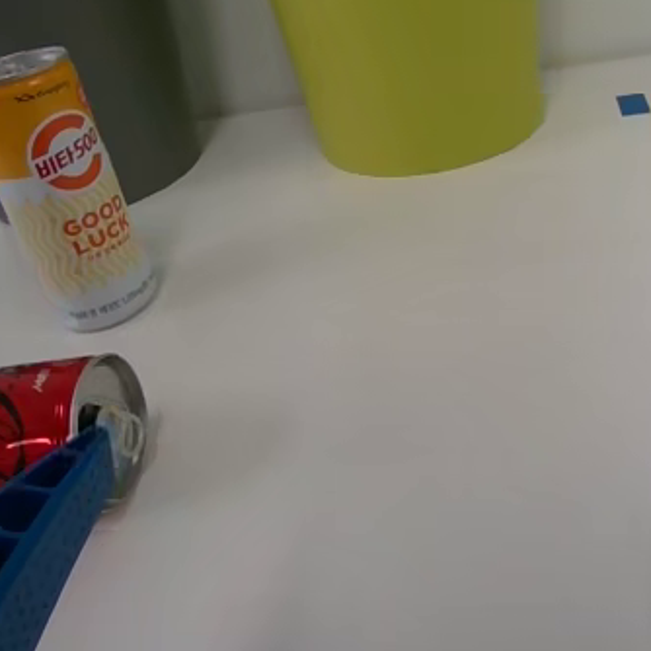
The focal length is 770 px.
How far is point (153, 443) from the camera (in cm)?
30.3
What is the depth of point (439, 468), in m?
0.27
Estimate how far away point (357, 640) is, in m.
0.21
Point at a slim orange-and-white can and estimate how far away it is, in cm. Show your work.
Location: (34, 129)
Endpoints: (4, 58), (111, 324)
Size in pixels = √((111 - 4)² + (324 - 58)²) = 287 px
True size ≈ 13.7 cm
Depth = focal length × true size / size in pixels = 770 × 13.7 / 287 = 36.8 cm
